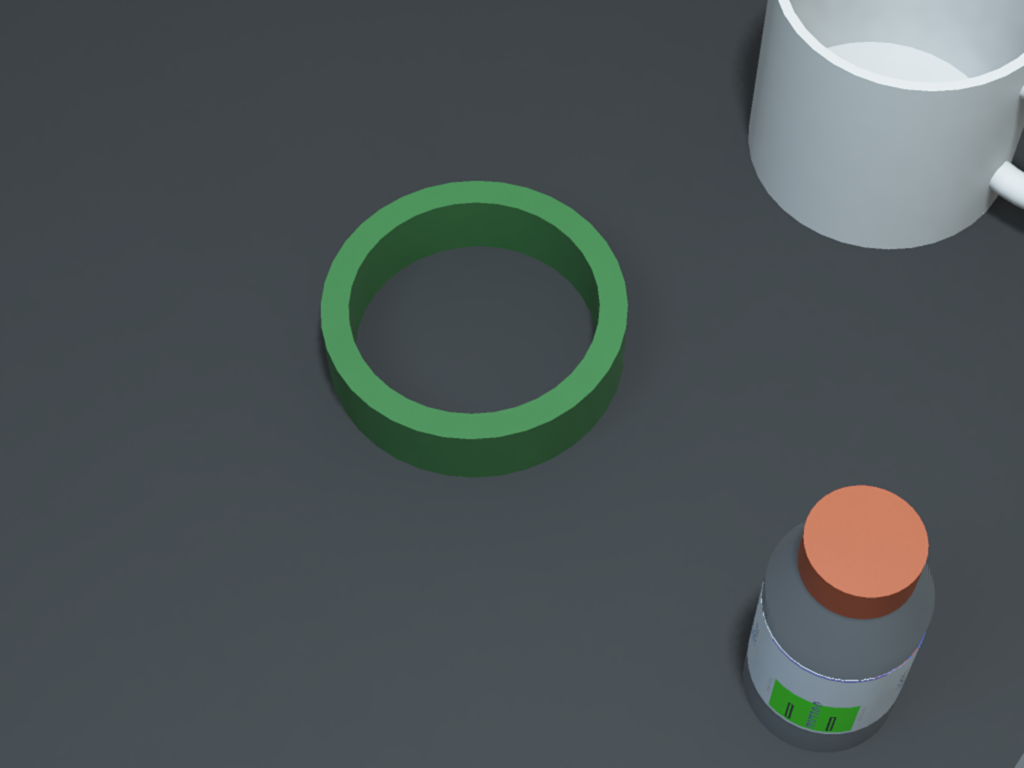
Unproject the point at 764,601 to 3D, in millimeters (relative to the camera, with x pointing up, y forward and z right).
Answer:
(-56, 486, 65)

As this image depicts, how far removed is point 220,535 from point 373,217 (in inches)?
4.32

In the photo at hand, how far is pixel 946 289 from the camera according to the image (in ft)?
1.98

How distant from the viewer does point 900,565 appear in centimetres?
45.6

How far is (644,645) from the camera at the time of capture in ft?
1.78

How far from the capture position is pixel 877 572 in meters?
0.46

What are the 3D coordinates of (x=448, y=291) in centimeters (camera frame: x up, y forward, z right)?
(2.9, 60.5, -2.0)

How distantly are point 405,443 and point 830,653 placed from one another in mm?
152

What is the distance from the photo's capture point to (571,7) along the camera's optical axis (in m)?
0.67

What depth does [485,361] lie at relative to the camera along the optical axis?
592 millimetres

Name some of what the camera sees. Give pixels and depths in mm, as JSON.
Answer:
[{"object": "bottle", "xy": [839, 620], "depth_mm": 465}]

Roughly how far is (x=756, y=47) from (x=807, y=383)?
135mm

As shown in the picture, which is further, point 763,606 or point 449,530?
point 449,530

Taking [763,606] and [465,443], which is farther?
[465,443]

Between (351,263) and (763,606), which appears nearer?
(763,606)

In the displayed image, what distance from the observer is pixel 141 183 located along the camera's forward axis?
629 millimetres

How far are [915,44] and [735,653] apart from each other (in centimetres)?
23.1

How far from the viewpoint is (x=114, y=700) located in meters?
0.54
